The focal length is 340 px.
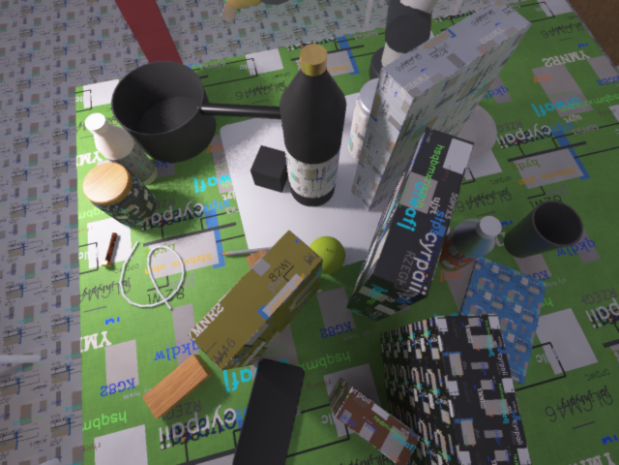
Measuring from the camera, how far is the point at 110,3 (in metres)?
1.974

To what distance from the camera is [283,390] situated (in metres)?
0.536

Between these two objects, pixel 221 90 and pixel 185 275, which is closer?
pixel 185 275

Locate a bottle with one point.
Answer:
(312,128)

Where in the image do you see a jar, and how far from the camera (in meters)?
(119,194), 0.547 meters

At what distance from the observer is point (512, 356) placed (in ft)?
1.807

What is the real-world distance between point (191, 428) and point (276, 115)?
20.61 inches

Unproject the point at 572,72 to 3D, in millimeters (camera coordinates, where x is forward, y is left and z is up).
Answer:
(761, -589, 359)

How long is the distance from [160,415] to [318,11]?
2.127m

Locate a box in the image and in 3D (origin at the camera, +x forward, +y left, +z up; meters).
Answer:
(259,304), at (0.388, 0.057, -0.082)

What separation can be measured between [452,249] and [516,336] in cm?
18.8

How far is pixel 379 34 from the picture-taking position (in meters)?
0.801

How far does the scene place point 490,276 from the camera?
23.44 inches

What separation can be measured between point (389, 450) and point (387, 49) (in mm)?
683

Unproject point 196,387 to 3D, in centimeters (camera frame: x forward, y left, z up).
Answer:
(54.6, 18.1, -25.0)

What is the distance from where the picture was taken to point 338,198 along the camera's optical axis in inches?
25.80

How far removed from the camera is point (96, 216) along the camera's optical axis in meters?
0.647

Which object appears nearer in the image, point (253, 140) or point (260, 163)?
point (260, 163)

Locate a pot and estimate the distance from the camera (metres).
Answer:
(170, 106), 0.729 metres

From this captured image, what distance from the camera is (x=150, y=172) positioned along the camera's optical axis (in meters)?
0.653

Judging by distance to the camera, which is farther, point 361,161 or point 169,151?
point 169,151
